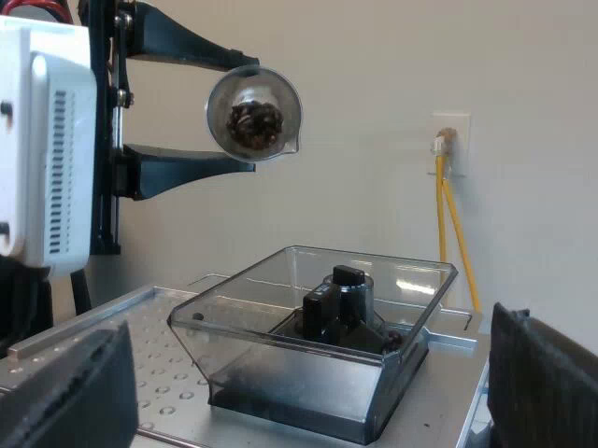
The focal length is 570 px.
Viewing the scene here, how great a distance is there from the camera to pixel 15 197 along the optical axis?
22.0cm

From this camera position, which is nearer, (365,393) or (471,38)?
(365,393)

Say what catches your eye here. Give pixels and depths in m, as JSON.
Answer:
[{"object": "black knob", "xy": [348, 275], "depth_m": 0.588}, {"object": "beans", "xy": [253, 124], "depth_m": 0.341}, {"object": "wall socket", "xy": [450, 141], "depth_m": 1.157}]

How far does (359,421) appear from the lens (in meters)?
0.47

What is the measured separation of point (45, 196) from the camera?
22.2 cm

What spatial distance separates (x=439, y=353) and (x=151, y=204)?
1.11 meters

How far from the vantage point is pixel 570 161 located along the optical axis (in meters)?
1.07

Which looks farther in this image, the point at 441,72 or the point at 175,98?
the point at 175,98

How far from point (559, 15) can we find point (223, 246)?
91.4 cm

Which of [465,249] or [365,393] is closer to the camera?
[365,393]

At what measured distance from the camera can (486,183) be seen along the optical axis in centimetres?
115.0

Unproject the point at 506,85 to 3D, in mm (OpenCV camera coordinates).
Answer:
(378, -283, 1091)

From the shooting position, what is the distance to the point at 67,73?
223 millimetres

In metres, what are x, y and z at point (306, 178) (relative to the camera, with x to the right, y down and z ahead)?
(-0.001, -0.130, 1.329)

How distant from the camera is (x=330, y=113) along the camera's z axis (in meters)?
1.26

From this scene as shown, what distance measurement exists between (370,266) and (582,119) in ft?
1.94

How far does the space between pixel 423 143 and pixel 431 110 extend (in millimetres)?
67

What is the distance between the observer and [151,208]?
1.56m
